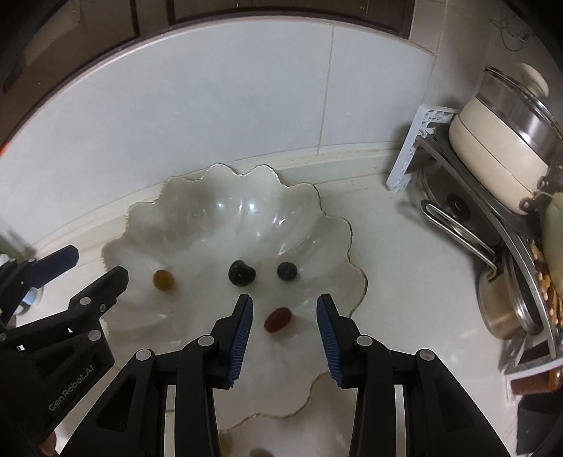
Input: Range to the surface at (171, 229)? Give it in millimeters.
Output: Roughly 258 mm
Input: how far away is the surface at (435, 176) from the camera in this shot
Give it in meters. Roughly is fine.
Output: Roughly 0.33 m
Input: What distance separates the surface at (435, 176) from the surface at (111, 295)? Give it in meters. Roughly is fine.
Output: Roughly 0.48 m
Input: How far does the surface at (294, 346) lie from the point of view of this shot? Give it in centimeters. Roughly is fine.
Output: Roughly 20 cm
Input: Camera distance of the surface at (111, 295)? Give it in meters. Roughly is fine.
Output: Roughly 0.10 m
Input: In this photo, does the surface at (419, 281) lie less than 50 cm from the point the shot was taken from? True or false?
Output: True
